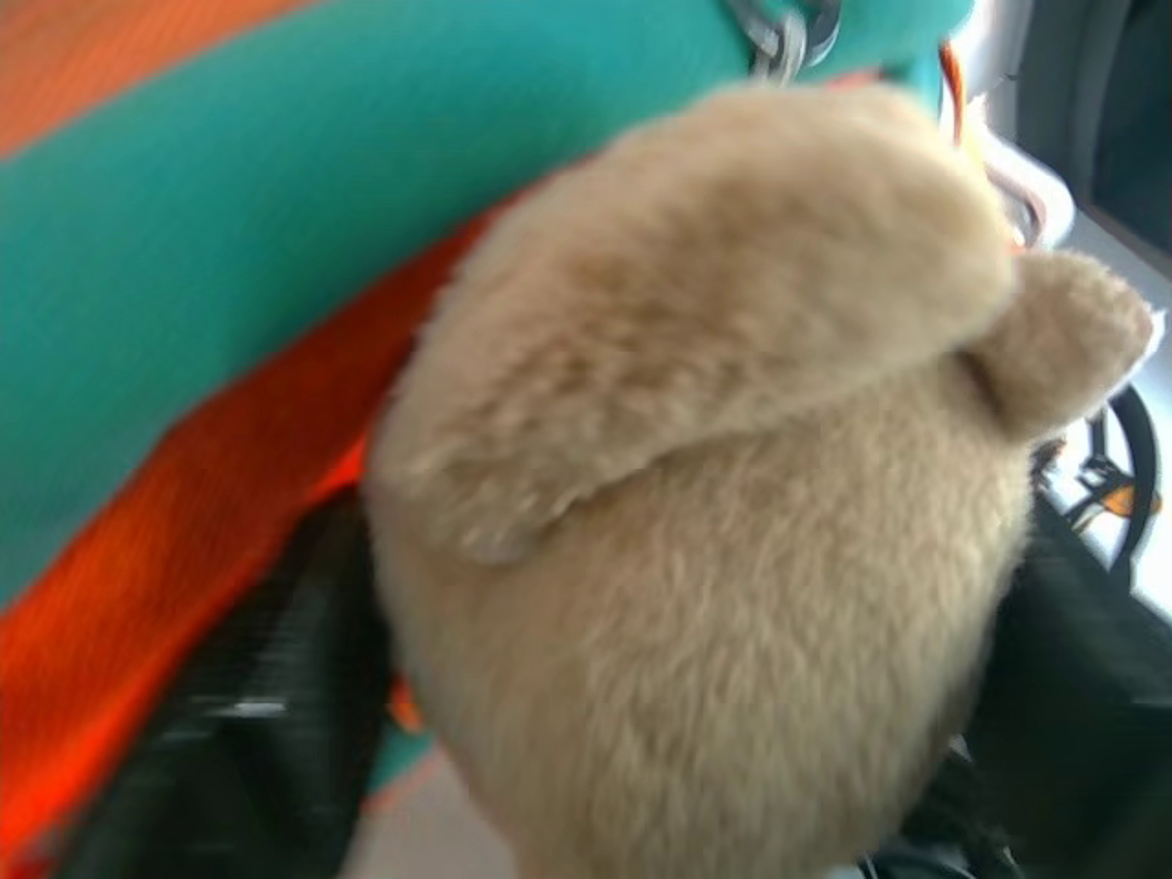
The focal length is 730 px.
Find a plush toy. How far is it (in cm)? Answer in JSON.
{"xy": [733, 515], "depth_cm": 5.9}
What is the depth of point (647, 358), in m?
0.057
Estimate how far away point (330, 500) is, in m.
0.082
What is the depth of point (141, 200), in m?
0.061
